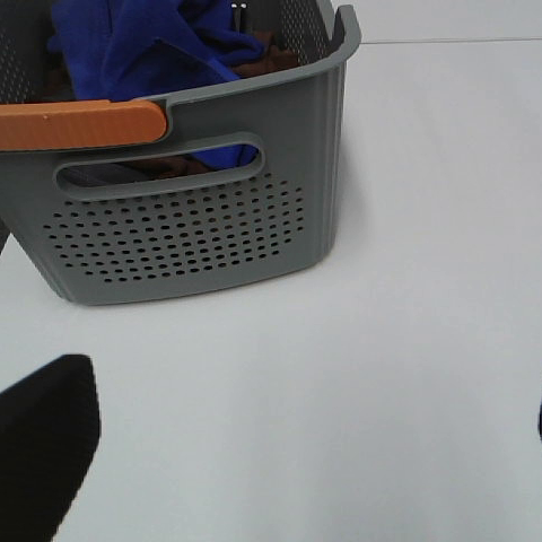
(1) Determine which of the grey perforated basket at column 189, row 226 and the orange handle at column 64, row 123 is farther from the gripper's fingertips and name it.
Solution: the grey perforated basket
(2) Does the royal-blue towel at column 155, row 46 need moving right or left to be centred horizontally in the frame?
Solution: right
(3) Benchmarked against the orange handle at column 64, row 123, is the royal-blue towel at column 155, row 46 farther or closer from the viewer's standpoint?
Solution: farther
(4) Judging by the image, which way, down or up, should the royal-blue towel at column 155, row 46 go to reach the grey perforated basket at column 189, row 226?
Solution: down
